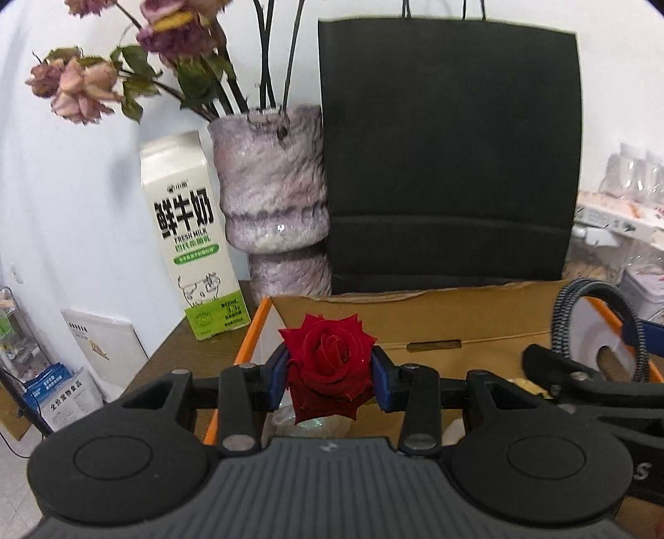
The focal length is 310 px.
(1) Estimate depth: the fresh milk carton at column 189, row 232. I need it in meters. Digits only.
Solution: 0.291
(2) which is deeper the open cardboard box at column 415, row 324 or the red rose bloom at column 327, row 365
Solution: open cardboard box
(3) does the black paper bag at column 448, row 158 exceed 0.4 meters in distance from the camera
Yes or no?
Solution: no
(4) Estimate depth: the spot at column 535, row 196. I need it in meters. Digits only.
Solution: 0.237
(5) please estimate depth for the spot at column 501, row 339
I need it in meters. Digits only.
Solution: 0.292
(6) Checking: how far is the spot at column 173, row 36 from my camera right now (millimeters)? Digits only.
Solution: 156
